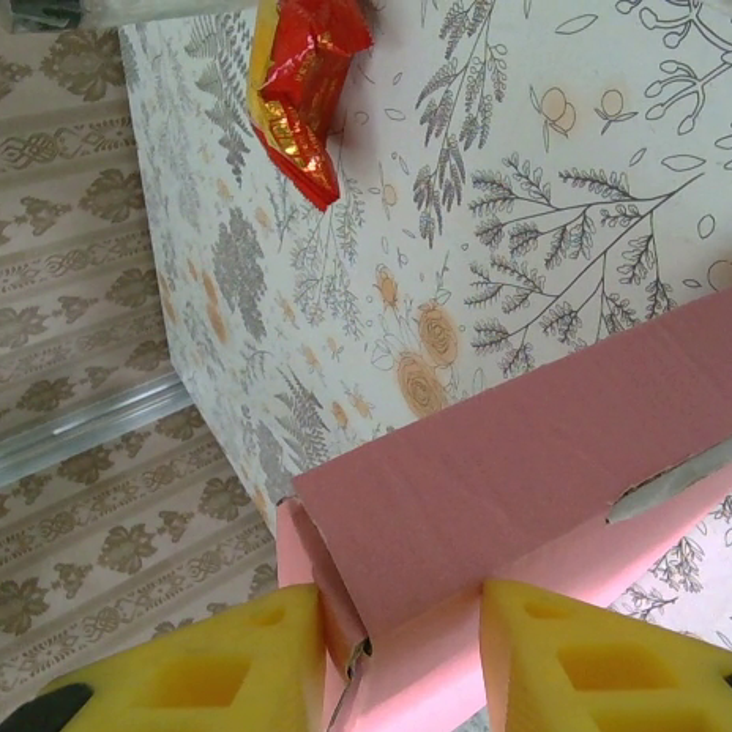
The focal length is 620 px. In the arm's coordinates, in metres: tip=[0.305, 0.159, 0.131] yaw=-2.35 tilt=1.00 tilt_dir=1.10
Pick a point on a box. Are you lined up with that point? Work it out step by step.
Box: at (552, 458)
Going straight down, the gripper lands at: (406, 612)
Error right in the picture ≈ -0.003 m
Error up in the picture ≈ 0.011 m
Picture right, in the arm's axes = (cos(yaw), sin(yaw)) = (cos(-2.35), sin(-2.35)) = (-0.703, -0.711)
Picture up, in the arm's axes = (-sin(yaw), cos(yaw)) = (0.711, -0.703)
Move = error right × picture right + error up × picture up = -0.003 × (-0.703, -0.711) + 0.011 × (0.711, -0.703) = (0.010, -0.006) m
Target = tip + move = (0.305, 0.159) + (0.010, -0.006) = (0.315, 0.153) m
Distance to move = √(0.010² + (-0.006)²) = 0.012 m
Lined up (within 0.02 m)? 0.012 < 0.02, so yes
